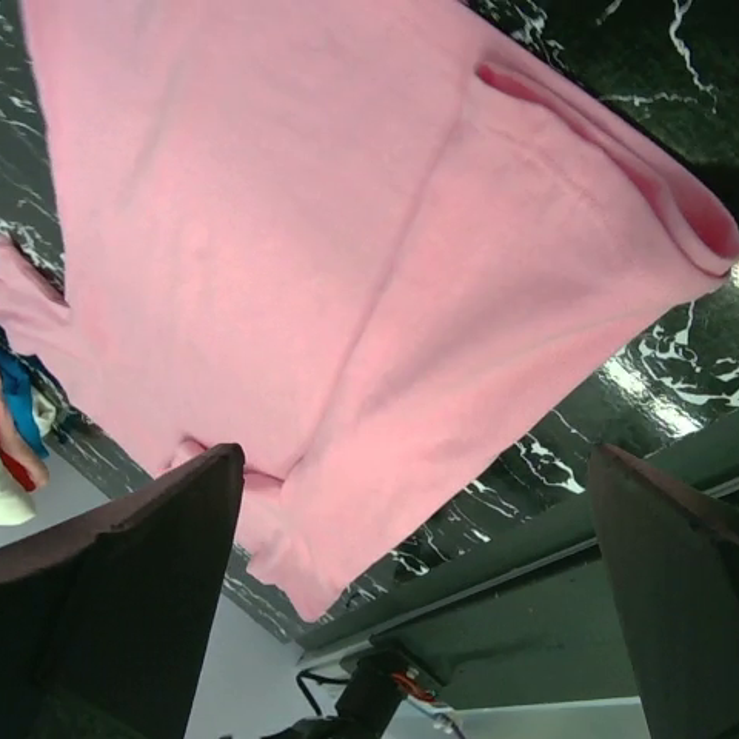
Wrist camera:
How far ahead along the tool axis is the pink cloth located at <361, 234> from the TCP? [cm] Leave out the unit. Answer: 16
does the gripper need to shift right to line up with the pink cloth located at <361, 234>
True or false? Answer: False.
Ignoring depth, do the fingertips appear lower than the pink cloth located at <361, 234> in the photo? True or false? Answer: True.
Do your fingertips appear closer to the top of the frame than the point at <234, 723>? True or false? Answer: True.
